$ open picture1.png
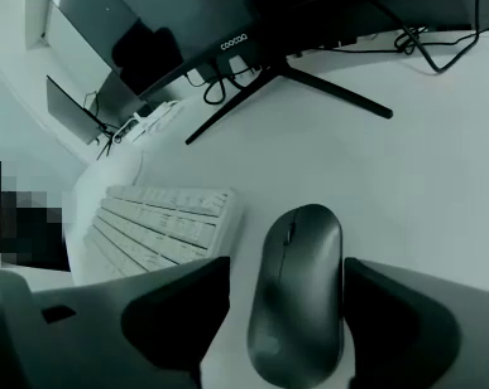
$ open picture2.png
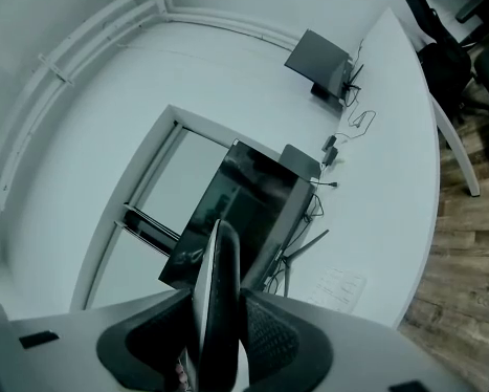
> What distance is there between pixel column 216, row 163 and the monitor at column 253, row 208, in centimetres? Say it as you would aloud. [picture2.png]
fifty-seven centimetres
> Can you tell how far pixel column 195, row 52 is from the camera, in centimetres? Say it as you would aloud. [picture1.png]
twenty-three centimetres
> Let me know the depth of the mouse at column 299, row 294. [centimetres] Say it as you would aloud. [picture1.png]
nine centimetres
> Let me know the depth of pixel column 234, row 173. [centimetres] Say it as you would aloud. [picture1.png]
twenty-two centimetres
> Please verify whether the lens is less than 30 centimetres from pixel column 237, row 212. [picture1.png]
yep
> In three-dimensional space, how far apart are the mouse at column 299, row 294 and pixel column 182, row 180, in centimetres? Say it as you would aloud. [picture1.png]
twenty-four centimetres
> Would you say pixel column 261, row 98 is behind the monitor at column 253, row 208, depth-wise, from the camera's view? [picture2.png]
yep
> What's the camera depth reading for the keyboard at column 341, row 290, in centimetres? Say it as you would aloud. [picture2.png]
thirty-four centimetres
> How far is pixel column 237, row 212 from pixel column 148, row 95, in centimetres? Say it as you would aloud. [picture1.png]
thirty-six centimetres
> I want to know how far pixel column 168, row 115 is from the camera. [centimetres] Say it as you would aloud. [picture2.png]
ninety-one centimetres
